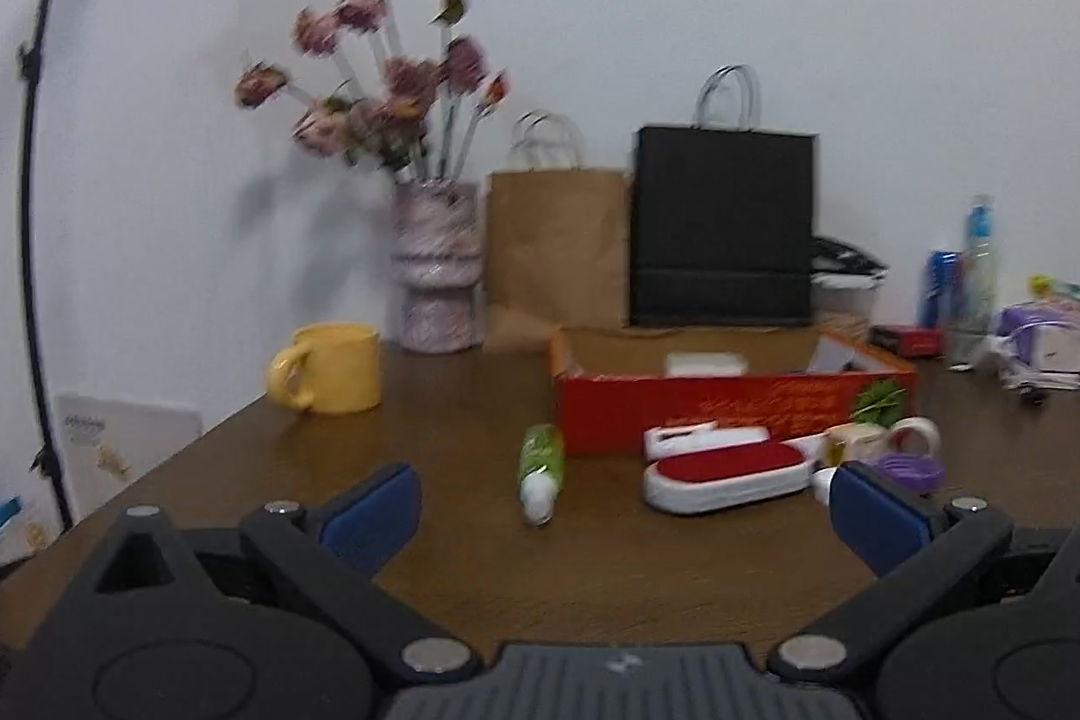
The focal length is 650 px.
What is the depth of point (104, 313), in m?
0.93
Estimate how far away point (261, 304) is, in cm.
95.5
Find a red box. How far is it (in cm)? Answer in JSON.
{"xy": [804, 378], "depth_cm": 53.2}
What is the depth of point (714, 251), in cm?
87.0
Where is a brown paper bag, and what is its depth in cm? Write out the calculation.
Location: (555, 226)
Edges: (486, 259), (627, 260)
Size in pixels = sqrt((627 - 486)^2 + (260 - 259)^2) = 141 px
Actual size ≈ 20.7 cm
Depth = focal length * actual size / size in pixels = 650 * 20.7 / 141 = 95.4 cm
